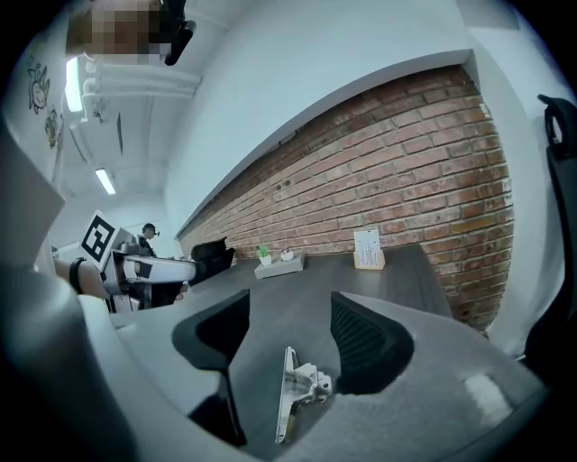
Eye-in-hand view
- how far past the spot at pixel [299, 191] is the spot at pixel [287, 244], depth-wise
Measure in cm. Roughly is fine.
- 14cm
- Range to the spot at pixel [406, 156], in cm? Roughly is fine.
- 40cm
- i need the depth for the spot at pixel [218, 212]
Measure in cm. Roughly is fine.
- 134cm
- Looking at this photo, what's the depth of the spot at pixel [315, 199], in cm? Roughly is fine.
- 68cm
